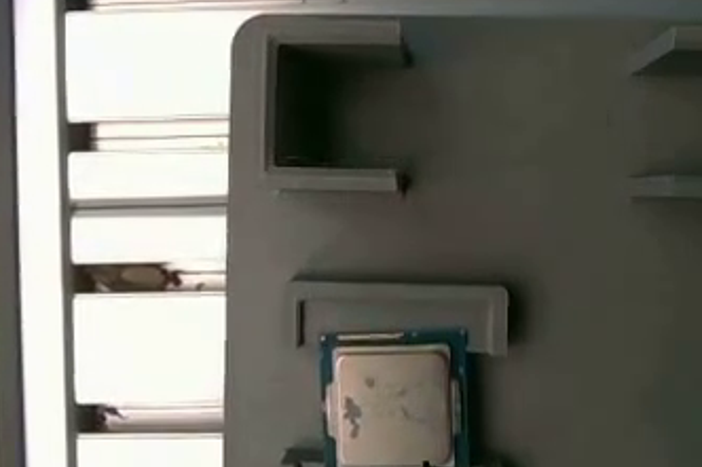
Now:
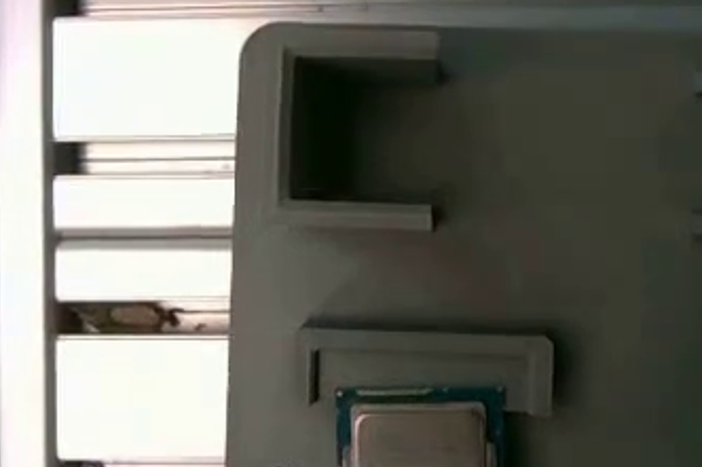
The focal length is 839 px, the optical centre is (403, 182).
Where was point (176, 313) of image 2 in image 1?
[179, 274]
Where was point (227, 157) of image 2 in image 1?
[221, 134]
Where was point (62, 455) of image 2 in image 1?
[80, 400]
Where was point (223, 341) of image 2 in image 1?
[220, 297]
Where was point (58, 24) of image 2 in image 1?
[69, 18]
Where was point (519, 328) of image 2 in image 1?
[480, 281]
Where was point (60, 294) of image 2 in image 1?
[76, 258]
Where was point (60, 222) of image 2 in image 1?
[75, 194]
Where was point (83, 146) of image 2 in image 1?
[94, 126]
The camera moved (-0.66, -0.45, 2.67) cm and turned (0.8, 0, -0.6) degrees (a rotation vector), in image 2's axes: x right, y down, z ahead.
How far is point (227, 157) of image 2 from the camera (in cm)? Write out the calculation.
Match in image 1: (221, 134)
Lens distortion: small
Without the rotation = (221, 134) rotated by (-0.8, 0, 0.6) degrees = (222, 144)
Parallax in y = 144 − 157 = -13 px
Pixels from centre = 144 − 182 = -38 px
Depth = (focal length × move down − pixels from centre × move ahead) ÷ parallax = (839 × (-0.45) − (-38) × 2.67) ÷ (-13) = (-377.55 − (-101.46)) ÷ (-13) = -276.09 ÷ (-13) = 21.2 cm
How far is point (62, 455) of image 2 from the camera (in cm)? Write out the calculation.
Match in image 1: (80, 400)
Lens distortion: small
Without the rotation = (80, 400) rotated by (-0.8, 0, 0.6) degrees = (76, 409)
Parallax in y = 409 − 455 = -46 px
Pixels from centre = 409 − 182 = 227 px
Depth = (focal length × move down − pixels from centre × move ahead) ÷ parallax = (839 × (-0.45) − 227 × 2.67) ÷ (-46) = (-377.55 − 606.09) ÷ (-46) = -983.64 ÷ (-46) = 21.4 cm
